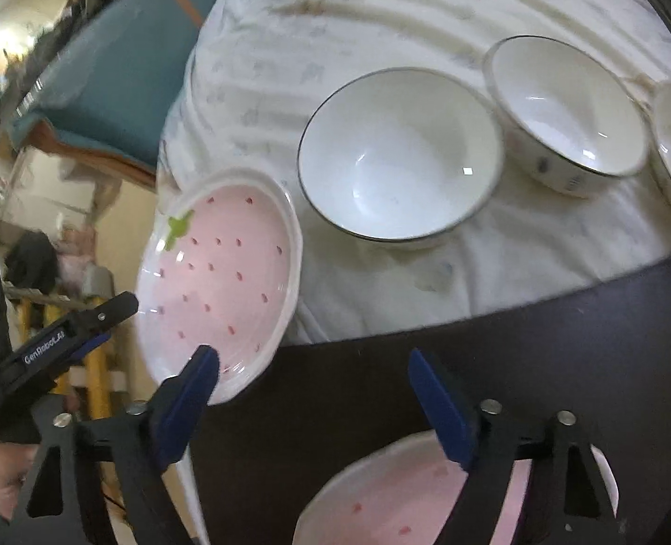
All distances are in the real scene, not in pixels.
The distance of the spot at column 451, row 183 from the spot at column 529, row 106 is about 9.9cm.
Checking the spot at column 87, row 329 against the spot at column 310, row 114, the farther from the camera turns out to be the spot at column 310, row 114.
In camera coordinates, the spot at column 451, row 183 has a depth of 17.1cm.
